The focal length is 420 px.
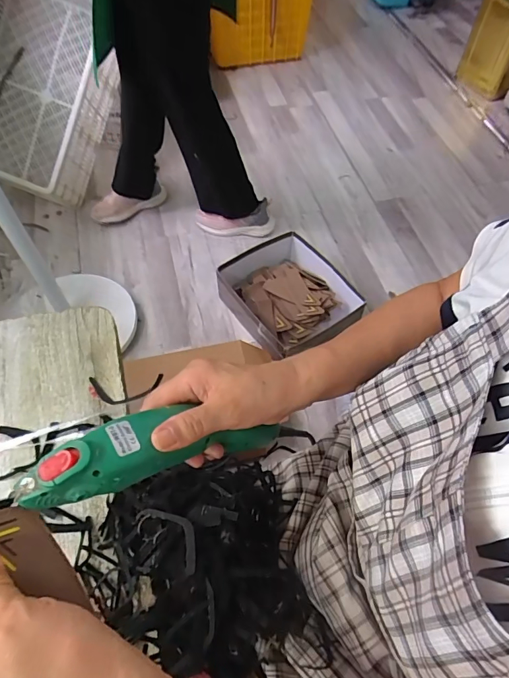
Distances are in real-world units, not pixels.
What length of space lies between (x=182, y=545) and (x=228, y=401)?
17.4 centimetres

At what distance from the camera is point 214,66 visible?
6.716ft

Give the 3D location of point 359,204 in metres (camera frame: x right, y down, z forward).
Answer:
(0.374, -0.467, 1.524)

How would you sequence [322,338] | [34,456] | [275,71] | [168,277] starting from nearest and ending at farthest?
[34,456]
[322,338]
[168,277]
[275,71]

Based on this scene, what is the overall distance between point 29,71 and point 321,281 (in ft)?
4.257

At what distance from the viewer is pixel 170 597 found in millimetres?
354

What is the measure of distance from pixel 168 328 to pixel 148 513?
88.5 centimetres

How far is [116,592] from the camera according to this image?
0.366m

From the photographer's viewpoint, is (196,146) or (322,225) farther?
(322,225)

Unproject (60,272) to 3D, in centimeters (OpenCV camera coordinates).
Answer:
(-62.5, -20.7, 141.4)

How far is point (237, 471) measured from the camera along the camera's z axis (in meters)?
0.472

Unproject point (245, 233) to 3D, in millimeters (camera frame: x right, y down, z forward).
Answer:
(-25, -344, 1437)

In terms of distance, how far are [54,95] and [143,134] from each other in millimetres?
438

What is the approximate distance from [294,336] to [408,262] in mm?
516

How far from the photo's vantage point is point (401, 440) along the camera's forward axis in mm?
277

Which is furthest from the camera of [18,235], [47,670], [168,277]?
[168,277]

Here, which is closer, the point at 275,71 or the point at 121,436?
the point at 121,436

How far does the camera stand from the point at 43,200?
1569 mm

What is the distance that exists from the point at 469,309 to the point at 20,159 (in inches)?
69.22

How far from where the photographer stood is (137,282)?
1.346 m

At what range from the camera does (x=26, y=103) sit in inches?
62.27

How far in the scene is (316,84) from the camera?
1984 millimetres

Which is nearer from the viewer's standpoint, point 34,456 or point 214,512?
point 214,512
